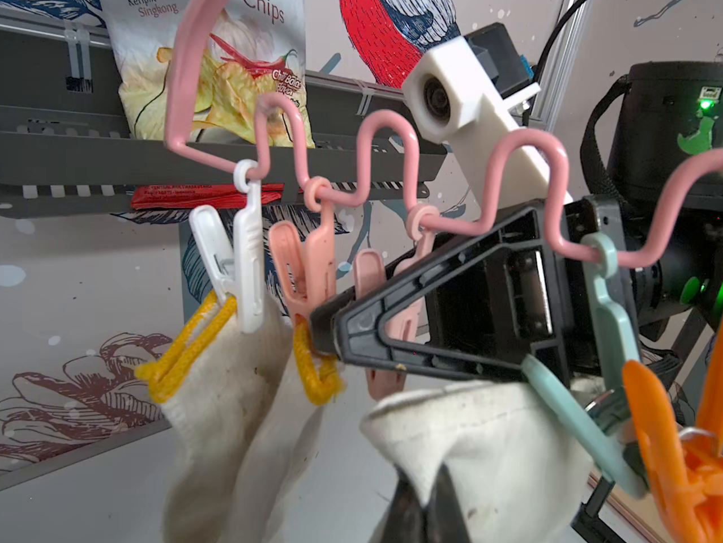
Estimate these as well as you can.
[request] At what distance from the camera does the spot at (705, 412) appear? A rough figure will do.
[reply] 9 cm.
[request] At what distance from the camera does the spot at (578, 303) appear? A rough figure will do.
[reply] 12 cm.
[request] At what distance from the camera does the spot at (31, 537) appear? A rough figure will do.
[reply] 43 cm.
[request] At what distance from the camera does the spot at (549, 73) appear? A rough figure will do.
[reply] 71 cm.
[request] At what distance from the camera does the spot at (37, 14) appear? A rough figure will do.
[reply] 34 cm.
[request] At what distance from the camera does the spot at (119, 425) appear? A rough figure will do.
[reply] 56 cm.
